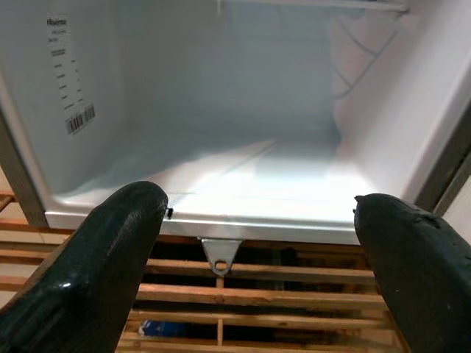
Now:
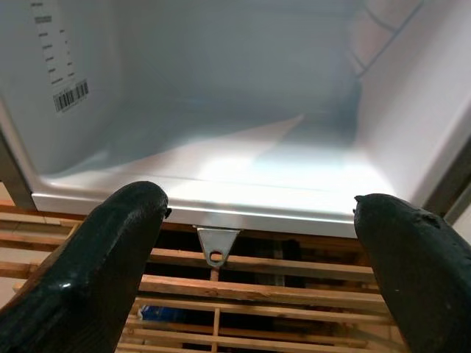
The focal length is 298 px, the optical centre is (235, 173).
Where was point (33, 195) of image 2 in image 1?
[46, 213]
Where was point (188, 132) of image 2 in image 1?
[188, 149]
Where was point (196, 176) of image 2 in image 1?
[199, 191]
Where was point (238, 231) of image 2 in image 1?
[240, 241]
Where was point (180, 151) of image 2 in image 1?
[182, 168]
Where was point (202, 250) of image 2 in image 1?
[207, 260]
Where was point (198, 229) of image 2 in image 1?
[202, 241]
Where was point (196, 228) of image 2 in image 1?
[200, 240]
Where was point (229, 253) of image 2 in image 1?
[233, 262]
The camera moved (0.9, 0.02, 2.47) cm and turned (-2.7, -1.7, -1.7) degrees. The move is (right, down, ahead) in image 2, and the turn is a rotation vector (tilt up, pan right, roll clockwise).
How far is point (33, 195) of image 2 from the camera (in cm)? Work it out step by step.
Same point in image 1: (46, 213)
Lens distortion: small
Corrected for the turn = (46, 213) rotated by (2.7, 1.7, 1.7) degrees = (58, 193)
Shift in x = 58 − 33 = 25 px
Pixels from centre = 58 − 235 = -177 px
Depth = (focal length × move right − pixels from centre × move ahead) / shift = (298 × 0.9 − (-177) × 2.47) / 25 = (268.2 − (-437.19)) / 25 = 705.39 / 25 = 28.2 cm
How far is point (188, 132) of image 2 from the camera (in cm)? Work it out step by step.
Same point in image 1: (188, 149)
Lens distortion: small
Corrected for the turn = (188, 149) rotated by (2.7, 1.7, 1.7) degrees = (198, 134)
Shift in x = 198 − 188 = 10 px
Pixels from centre = 198 − 235 = -37 px
Depth = (focal length × move right − pixels from centre × move ahead) / shift = (298 × 0.9 − (-37) × 2.47) / 10 = (268.2 − (-91.39)) / 10 = 359.59 / 10 = 36.0 cm
